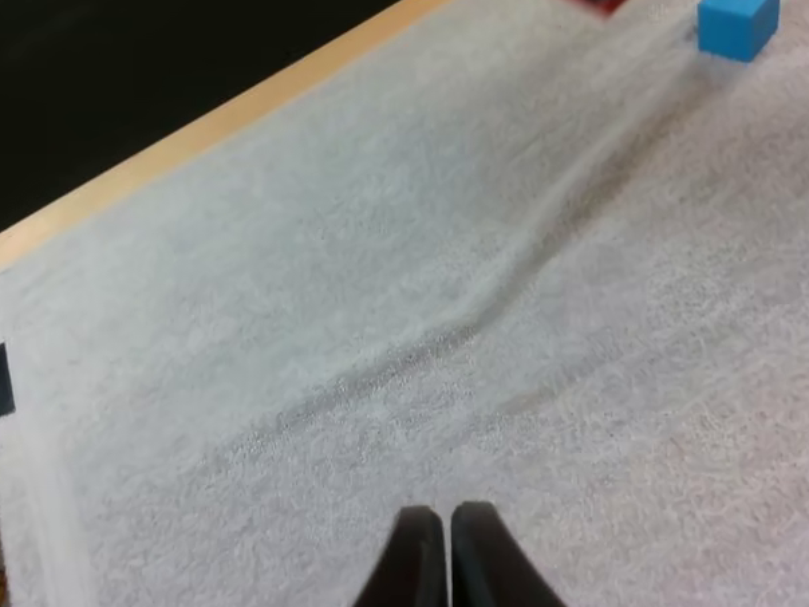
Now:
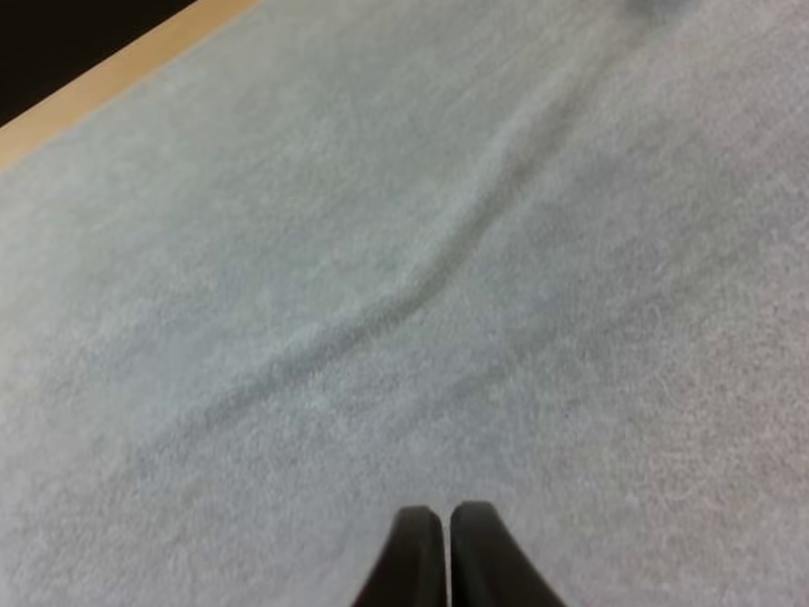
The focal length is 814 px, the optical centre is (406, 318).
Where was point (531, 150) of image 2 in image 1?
[588, 197]
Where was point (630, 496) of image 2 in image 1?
[668, 510]
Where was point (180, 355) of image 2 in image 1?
[257, 368]
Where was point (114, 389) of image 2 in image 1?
[196, 395]
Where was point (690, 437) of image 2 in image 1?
[729, 459]
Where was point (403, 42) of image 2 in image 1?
[476, 101]
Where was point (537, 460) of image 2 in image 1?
[582, 473]
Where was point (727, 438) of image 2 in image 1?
[765, 461]
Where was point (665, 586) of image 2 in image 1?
[698, 594]
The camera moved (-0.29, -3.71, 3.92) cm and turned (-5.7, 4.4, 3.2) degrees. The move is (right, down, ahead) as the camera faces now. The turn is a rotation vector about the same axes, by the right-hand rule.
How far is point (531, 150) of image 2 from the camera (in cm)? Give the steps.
Match in image 1: (588, 197)
Lens distortion: small
Corrected for the turn = (588, 197) rotated by (5.7, -4.4, -3.2) degrees = (517, 107)
Disparity in y = 107 - 150 = -43 px
Pixels from centre = 107 - 318 = -211 px
Depth = (focal length × move down - pixels from centre × move ahead) / disparity = (814 × (-3.71) - (-211) × 3.92) / (-43) = (-3019.94 - (-827.12)) / (-43) = -2192.82 / (-43) = 51.0 cm
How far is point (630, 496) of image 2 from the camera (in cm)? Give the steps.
Match in image 1: (668, 510)
Lens distortion: small
Corrected for the turn = (668, 510) rotated by (5.7, -4.4, -3.2) degrees = (604, 411)
Disparity in y = 411 - 496 = -85 px
Pixels from centre = 411 - 318 = 93 px
Depth = (focal length × move down - pixels from centre × move ahead) / disparity = (814 × (-3.71) - 93 × 3.92) / (-85) = (-3019.94 - 364.56) / (-85) = -3384.5 / (-85) = 39.8 cm
